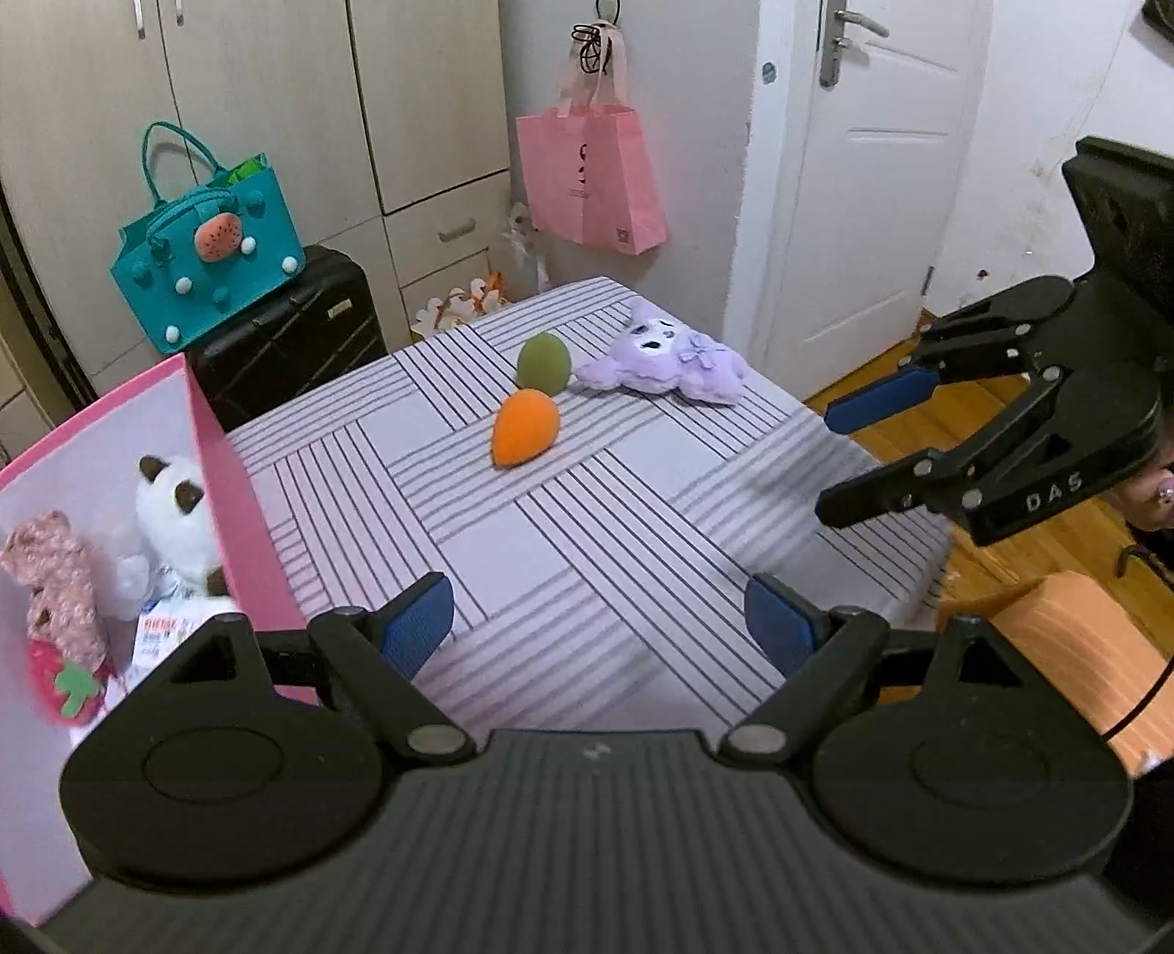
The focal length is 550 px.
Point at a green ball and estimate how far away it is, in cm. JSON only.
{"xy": [544, 362], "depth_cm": 36.6}
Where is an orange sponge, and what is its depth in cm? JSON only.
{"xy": [527, 419], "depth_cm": 33.1}
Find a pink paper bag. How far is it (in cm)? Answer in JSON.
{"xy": [585, 157], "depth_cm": 87.1}
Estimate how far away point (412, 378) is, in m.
0.40
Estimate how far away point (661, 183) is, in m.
0.85
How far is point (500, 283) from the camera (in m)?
1.24
